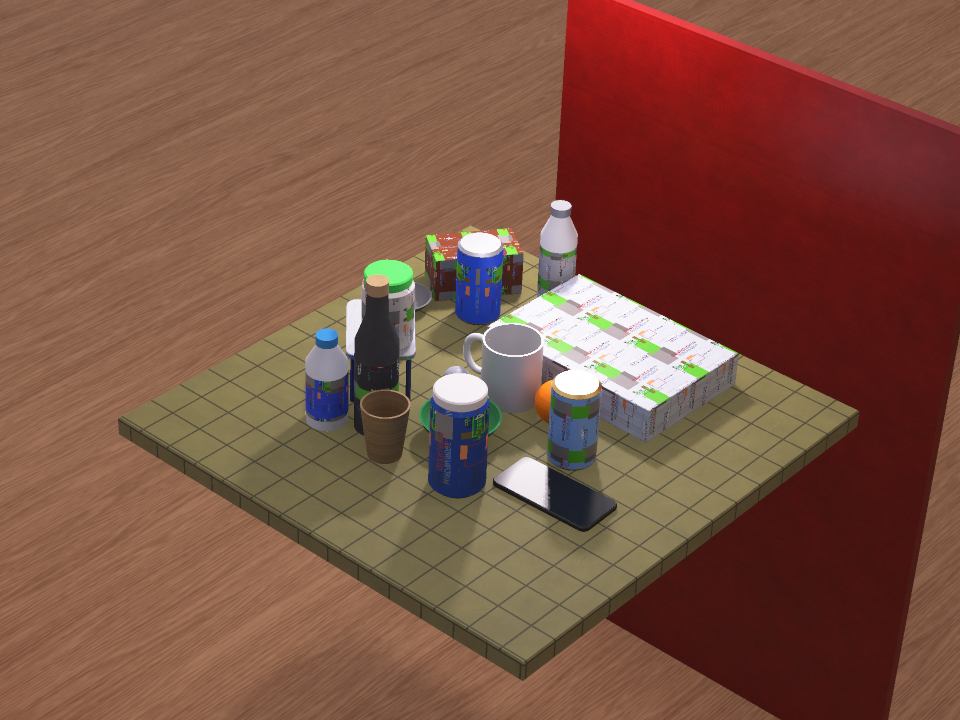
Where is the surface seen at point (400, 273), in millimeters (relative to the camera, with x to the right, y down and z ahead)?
(-106, -116, 2993)

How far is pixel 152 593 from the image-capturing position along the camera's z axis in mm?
4031

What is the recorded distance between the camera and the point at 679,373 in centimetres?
307.0

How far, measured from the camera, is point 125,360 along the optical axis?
464.6 cm

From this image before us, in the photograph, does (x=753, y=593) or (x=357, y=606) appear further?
(x=357, y=606)

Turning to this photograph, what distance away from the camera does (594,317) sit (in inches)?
125.23

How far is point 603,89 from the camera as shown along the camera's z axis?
3495 millimetres

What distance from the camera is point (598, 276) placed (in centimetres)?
367.2

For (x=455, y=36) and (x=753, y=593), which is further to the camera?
(x=455, y=36)

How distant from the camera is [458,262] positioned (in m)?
3.211

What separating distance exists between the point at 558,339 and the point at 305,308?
177.6cm

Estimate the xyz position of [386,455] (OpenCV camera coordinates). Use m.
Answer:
(-0.123, 0.126, 2.953)

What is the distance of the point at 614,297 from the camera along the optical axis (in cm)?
322.7

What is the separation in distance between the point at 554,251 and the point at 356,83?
8.468 feet

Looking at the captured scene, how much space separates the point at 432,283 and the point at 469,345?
0.232m

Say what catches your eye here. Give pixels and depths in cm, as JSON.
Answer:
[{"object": "bottle", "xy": [557, 248], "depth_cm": 323.9}]

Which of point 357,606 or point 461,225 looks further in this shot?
point 461,225

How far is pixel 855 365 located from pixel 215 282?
1923 millimetres
